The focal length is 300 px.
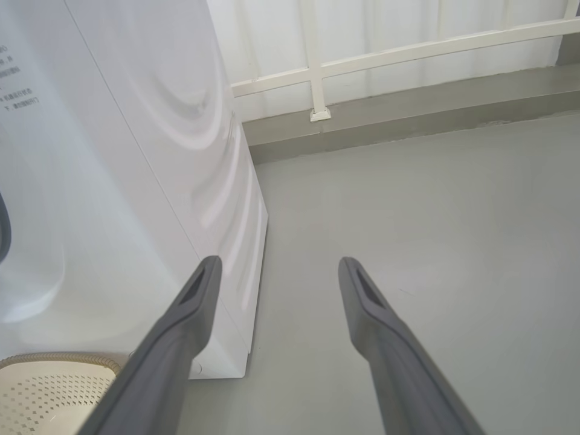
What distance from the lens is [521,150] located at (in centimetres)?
87.4

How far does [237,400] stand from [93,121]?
0.443 metres

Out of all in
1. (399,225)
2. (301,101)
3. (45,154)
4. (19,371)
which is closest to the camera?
(45,154)

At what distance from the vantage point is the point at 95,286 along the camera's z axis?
0.318 meters

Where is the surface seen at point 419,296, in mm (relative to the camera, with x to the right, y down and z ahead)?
(241, 147, 555)

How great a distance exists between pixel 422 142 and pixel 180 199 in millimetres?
919

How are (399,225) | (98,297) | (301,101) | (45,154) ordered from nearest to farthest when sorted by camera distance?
1. (45,154)
2. (98,297)
3. (399,225)
4. (301,101)

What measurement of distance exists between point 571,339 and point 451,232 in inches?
11.21

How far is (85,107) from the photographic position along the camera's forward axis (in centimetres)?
21.8

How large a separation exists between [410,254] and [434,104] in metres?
0.674

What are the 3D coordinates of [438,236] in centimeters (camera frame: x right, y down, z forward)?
(32.8, 4.3, 67.0)

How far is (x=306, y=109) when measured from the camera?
1.233m

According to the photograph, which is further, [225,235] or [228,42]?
[228,42]

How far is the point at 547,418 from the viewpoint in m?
0.363

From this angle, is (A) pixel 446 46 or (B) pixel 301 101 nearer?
(A) pixel 446 46

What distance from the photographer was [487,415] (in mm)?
380

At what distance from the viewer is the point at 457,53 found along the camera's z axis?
112.4 centimetres

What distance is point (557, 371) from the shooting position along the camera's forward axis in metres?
0.406

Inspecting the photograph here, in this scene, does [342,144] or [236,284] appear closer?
[236,284]

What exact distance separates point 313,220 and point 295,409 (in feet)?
1.555

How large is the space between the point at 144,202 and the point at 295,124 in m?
0.973

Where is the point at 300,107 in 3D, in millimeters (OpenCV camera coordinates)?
(42, -436, 1224)

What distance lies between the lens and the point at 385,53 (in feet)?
3.450
